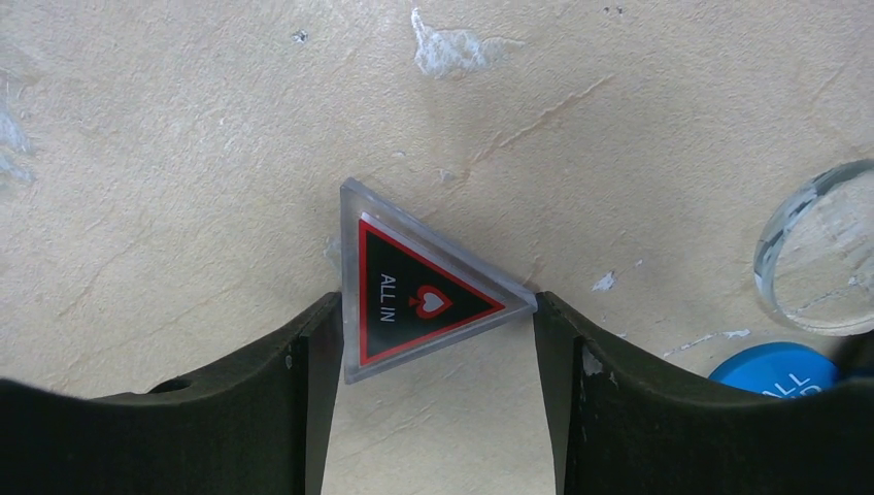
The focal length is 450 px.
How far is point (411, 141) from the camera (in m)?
0.13
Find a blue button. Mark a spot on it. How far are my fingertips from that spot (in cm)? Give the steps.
Where the fingertips would meet: pixel (440, 300), depth ≈ 15.0 cm
Blue button: pixel (781, 370), depth ≈ 15.8 cm
Forward = object depth - fingertip depth = 15.8 - 15.0 = 0.8 cm
Right of the fingertips ≈ 12.2 cm
Down from the fingertips ≈ 2.6 cm
Total distance = sqrt(forward^2 + right^2 + down^2) = sqrt(0.8^2 + 12.2^2 + 2.6^2) = 12.5 cm
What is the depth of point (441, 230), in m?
0.14
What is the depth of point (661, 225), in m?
0.14
